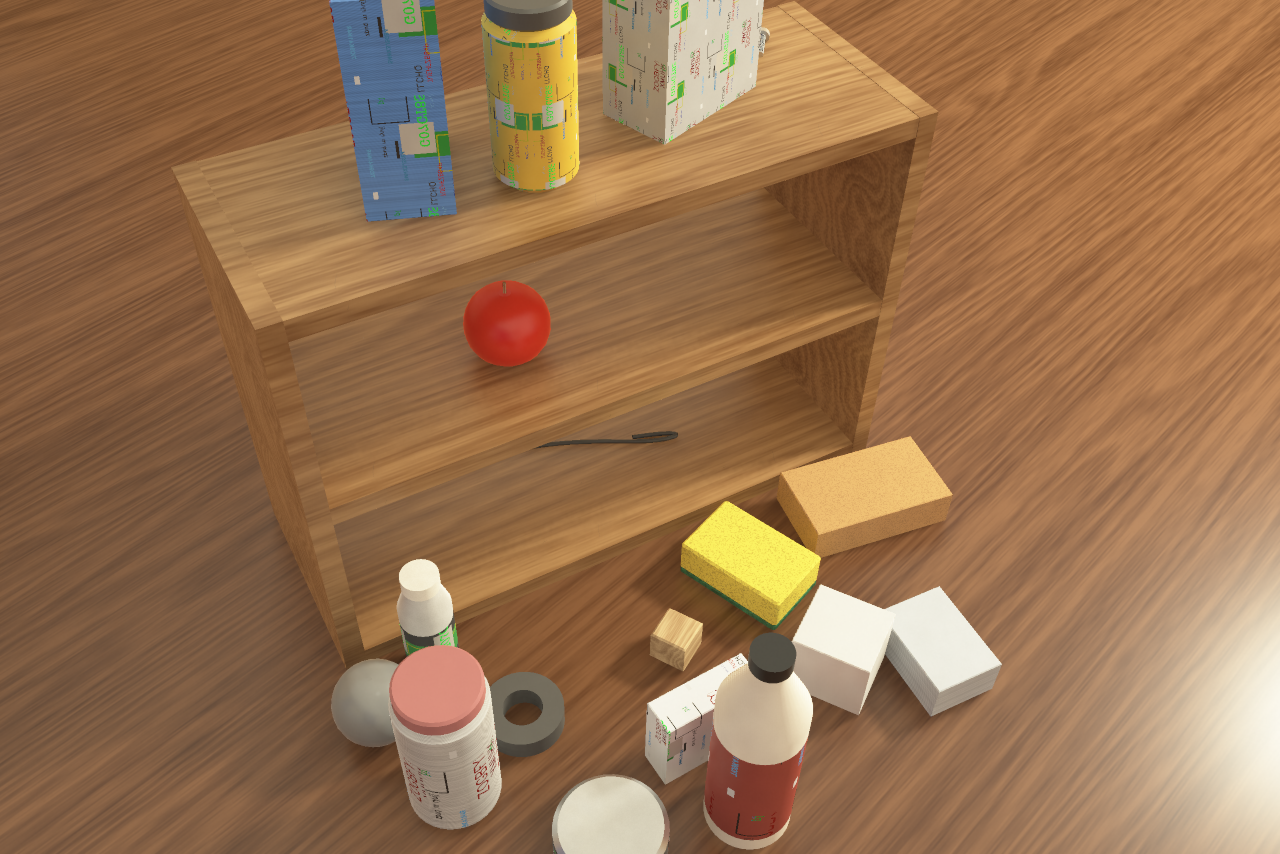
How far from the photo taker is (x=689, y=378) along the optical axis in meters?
1.002

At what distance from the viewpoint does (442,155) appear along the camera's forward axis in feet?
2.650

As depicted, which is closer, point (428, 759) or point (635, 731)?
point (428, 759)

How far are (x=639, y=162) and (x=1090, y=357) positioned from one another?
64.0cm

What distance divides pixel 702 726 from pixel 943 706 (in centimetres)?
21.0

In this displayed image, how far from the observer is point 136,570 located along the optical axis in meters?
1.094

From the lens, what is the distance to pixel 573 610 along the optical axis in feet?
3.521

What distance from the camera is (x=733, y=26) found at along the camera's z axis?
897 millimetres

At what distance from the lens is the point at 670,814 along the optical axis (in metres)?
0.945

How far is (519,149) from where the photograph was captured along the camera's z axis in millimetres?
831

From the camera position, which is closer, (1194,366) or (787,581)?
(787,581)

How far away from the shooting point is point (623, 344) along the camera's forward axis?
1019mm

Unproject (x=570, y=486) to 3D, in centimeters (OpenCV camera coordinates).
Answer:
(-6.4, 5.4, 114.8)

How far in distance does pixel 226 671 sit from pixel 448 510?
23.1cm

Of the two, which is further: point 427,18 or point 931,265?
point 931,265

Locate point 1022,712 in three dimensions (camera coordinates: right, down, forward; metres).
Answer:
(0.309, 0.230, 1.012)

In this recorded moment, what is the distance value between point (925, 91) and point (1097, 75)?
0.246 meters

